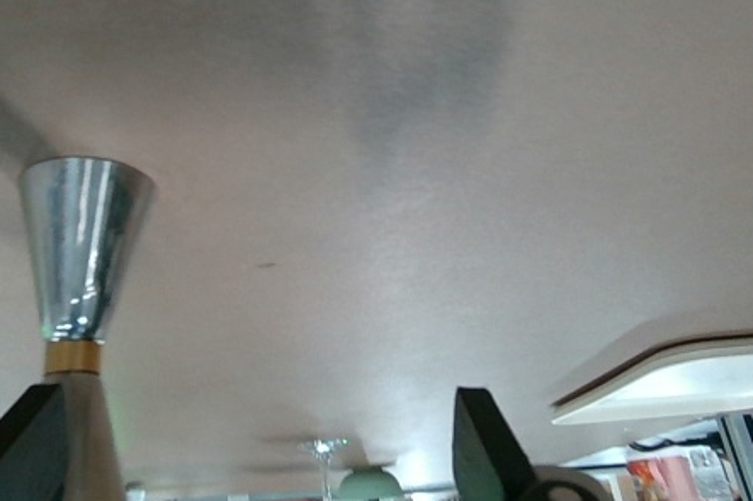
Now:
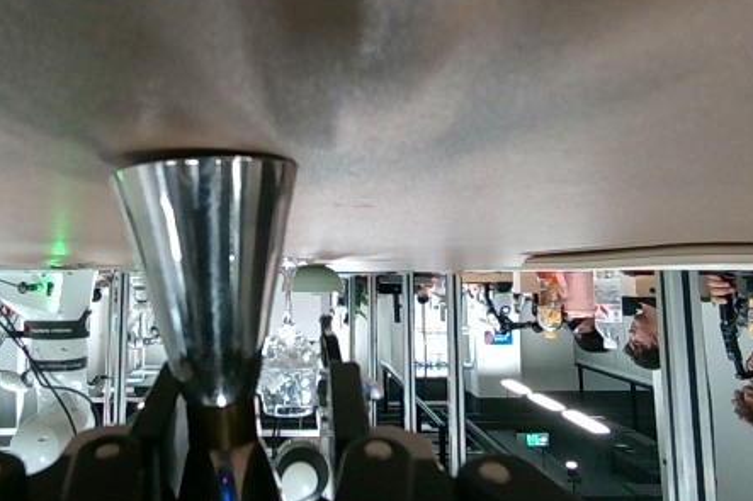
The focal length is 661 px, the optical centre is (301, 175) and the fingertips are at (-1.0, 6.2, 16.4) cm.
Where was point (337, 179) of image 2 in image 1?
[228, 216]
